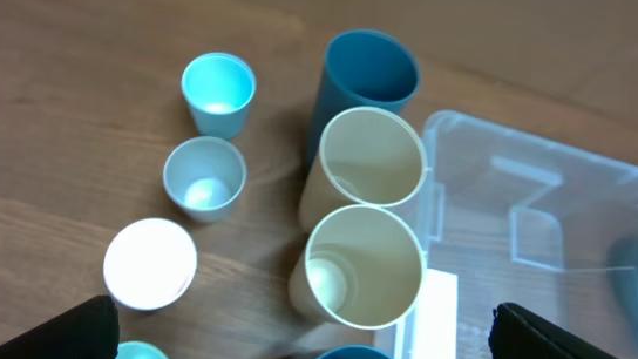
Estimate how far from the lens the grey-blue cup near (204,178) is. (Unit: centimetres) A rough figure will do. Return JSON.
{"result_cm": 44}
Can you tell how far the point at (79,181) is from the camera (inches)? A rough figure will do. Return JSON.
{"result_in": 16}
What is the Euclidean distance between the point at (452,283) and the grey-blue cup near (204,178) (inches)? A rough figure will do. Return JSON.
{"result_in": 13}
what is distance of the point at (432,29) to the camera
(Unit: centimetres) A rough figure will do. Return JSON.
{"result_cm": 60}
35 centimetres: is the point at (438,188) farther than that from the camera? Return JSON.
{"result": true}
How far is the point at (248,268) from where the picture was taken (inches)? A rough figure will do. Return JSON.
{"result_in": 17}
